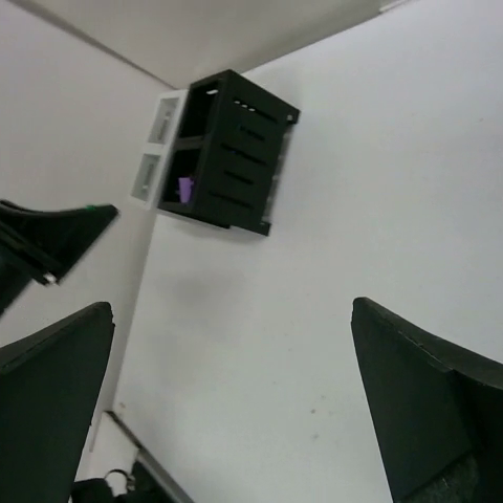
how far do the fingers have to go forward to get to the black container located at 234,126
~386 millimetres
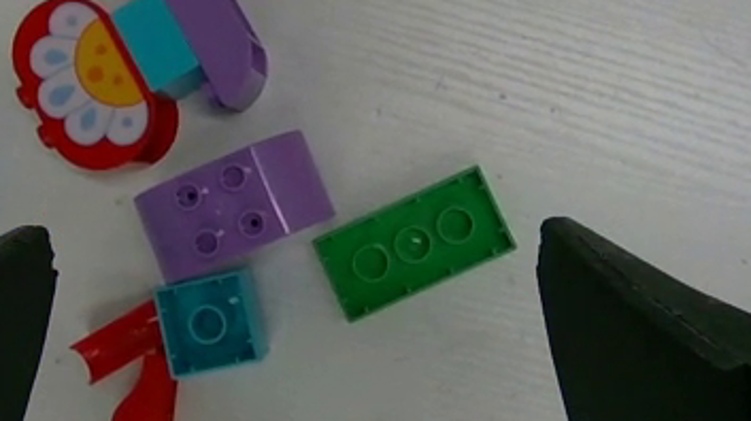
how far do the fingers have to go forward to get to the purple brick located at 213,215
~73 millimetres
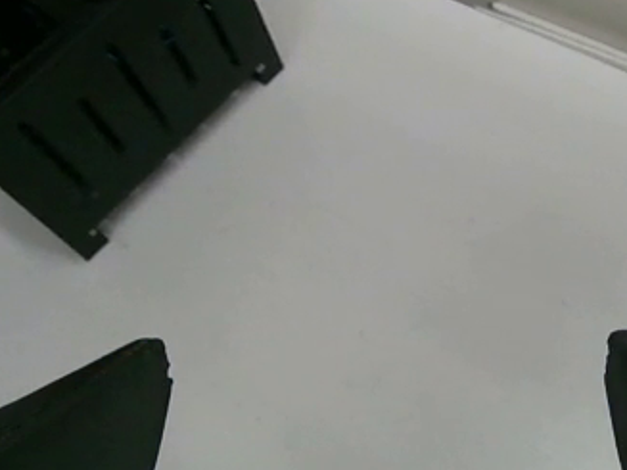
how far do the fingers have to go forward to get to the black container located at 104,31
~270 millimetres
